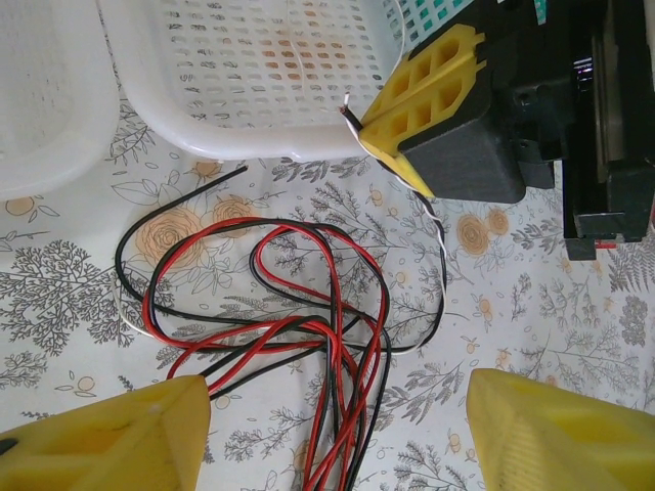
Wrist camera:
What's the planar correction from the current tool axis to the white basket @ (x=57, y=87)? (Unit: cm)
Left by 11.1 cm, up by 6.0 cm
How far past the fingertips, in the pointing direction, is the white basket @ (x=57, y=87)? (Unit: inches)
3.9 in
